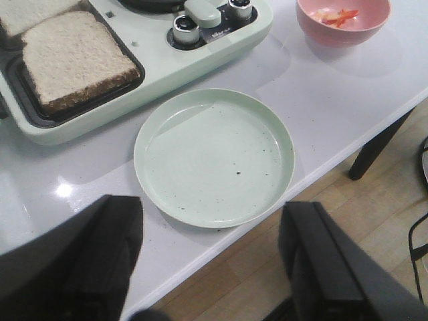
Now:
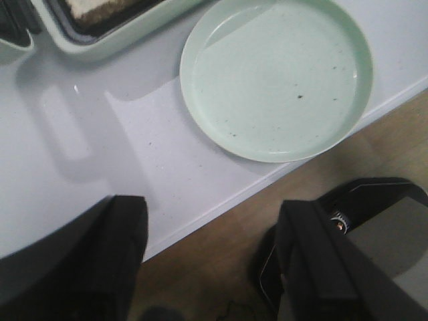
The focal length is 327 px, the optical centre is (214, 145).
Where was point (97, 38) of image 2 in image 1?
[59, 123]
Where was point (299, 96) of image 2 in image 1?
[238, 173]
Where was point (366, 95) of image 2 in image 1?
[291, 170]
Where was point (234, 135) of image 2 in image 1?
[182, 208]
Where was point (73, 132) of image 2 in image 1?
[21, 213]
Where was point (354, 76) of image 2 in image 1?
[280, 156]
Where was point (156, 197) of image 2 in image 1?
hidden
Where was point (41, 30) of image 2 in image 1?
[7, 115]
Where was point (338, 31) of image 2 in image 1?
[263, 123]
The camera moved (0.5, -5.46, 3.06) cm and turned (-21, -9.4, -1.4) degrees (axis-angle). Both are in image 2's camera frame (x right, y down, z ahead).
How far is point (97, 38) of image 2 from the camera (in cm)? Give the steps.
In image 1: (59, 123)
Lens distortion: small
Corrected for the turn = (59, 123) rotated by (21, 9.4, 1.4) degrees = (112, -4)
Disparity in y = -4 - 38 = -42 px
Pixels from centre = -4 - 145 = -149 px
Depth = (focal length · move down - pixels from centre · move ahead) / disparity = (327 · (-5.46) - (-149) · 3.06) / (-42) = (-1785.42 - (-455.94)) / (-42) = -1329.48 / (-42) = 31.7 cm
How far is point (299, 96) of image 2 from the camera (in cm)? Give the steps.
In image 1: (238, 173)
Lens distortion: small
Corrected for the turn = (238, 173) rotated by (21, 9.4, 1.4) degrees = (296, 51)
Disparity in y = 51 - 96 = -45 px
Pixels from centre = 51 - 145 = -94 px
Depth = (focal length · move down - pixels from centre · move ahead) / disparity = (327 · (-5.46) - (-94) · 3.06) / (-45) = (-1785.42 - (-287.64)) / (-45) = -1497.78 / (-45) = 33.3 cm
